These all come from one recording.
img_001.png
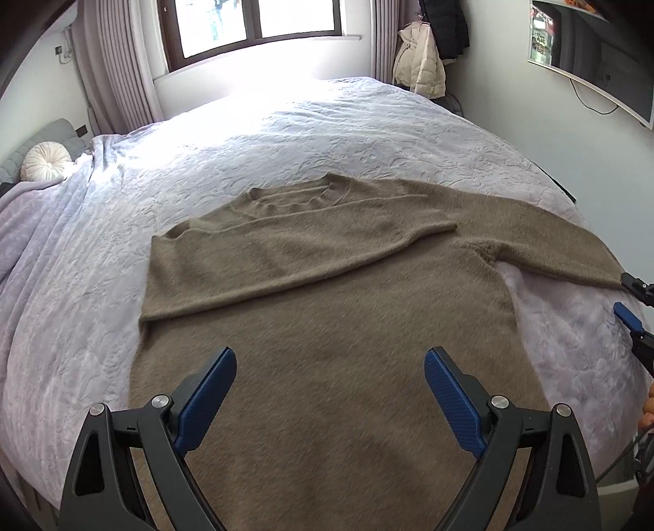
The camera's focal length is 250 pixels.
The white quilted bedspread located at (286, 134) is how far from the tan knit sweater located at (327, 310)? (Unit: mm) approx. 518mm
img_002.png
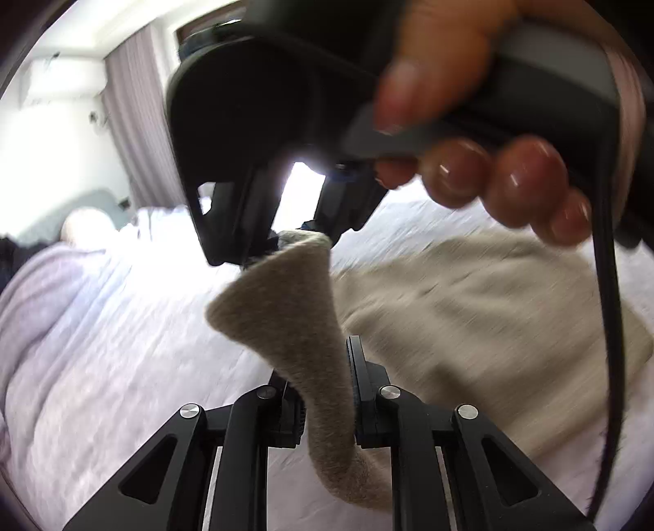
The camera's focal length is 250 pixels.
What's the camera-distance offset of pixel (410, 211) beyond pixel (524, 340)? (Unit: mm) approx. 270mm
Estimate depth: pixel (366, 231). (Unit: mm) approx. 425mm
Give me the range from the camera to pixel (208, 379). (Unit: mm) approx. 267mm
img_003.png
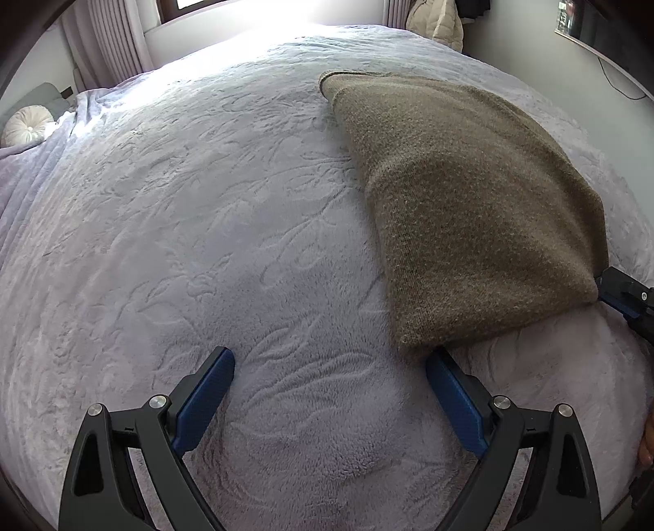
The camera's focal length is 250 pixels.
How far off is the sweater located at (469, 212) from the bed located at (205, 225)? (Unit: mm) approx. 167mm
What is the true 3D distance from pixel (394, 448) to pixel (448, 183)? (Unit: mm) approx. 125mm
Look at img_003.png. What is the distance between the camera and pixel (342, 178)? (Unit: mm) approx. 171mm
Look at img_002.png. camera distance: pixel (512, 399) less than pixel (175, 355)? yep
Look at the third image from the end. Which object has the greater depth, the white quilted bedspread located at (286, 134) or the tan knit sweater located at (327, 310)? the white quilted bedspread
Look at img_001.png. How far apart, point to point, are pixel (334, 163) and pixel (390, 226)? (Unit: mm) approx. 208mm
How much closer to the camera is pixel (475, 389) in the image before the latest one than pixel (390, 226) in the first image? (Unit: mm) 147mm
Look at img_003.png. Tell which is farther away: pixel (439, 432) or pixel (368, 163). pixel (368, 163)
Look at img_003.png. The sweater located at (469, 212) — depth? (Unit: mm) approx. 105mm
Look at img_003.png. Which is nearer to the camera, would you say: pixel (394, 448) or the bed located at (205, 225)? pixel (394, 448)
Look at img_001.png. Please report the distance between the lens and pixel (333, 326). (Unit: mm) approx. 224mm
